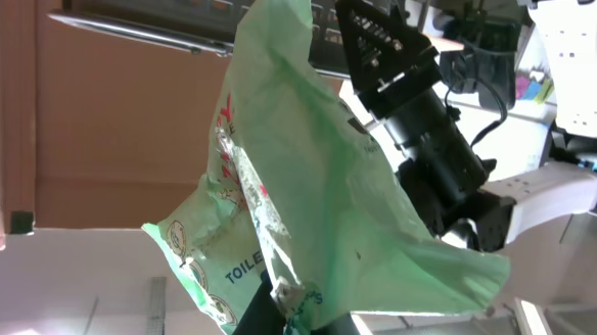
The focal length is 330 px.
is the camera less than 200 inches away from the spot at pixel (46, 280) yes
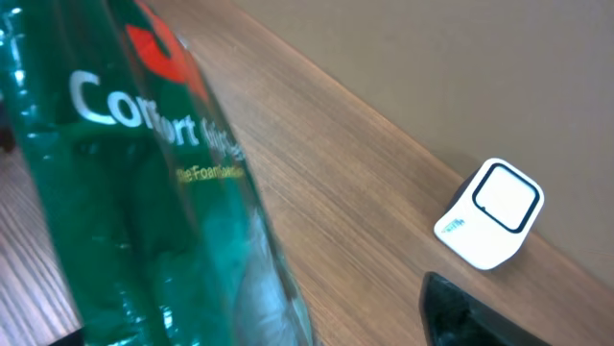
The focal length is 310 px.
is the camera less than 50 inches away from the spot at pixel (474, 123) yes
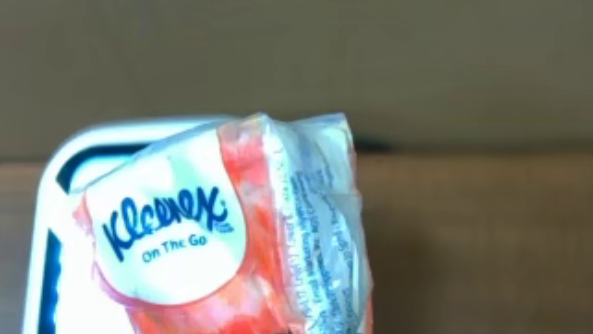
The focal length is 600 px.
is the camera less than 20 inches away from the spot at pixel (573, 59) yes
